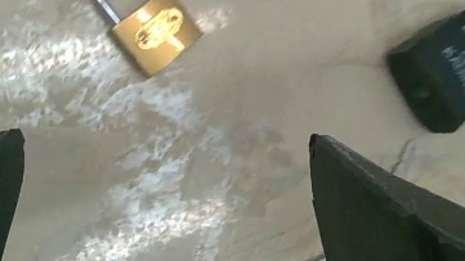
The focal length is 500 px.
1. If the photo is cropped starting at the lower edge, would the brass padlock at (148, 26) be removed before the black padlock at (445, 79)?
no
2. If a vertical crop line were drawn between the black padlock at (445, 79) and the brass padlock at (148, 26), which side, left or right, should you keep to retain the black padlock at (445, 79)?
right
3. If the column index for the brass padlock at (148, 26) were accidentally copied from the black padlock at (445, 79), would it be too small or too large, with columns numbered left to right?
too large
